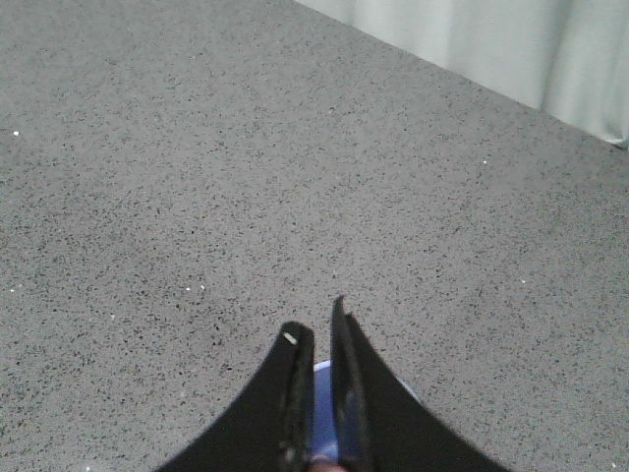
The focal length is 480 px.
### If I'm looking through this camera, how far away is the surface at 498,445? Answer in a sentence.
The z-distance from the camera to the surface at 498,445 is 12.4 in.

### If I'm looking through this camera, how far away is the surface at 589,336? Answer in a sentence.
The z-distance from the camera to the surface at 589,336 is 14.2 in.

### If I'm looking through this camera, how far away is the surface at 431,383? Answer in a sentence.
The z-distance from the camera to the surface at 431,383 is 13.3 in.

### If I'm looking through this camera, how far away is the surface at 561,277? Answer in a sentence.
The z-distance from the camera to the surface at 561,277 is 15.4 in.

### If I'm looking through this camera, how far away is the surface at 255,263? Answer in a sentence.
The z-distance from the camera to the surface at 255,263 is 15.7 in.

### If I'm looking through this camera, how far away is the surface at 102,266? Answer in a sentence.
The z-distance from the camera to the surface at 102,266 is 15.7 in.

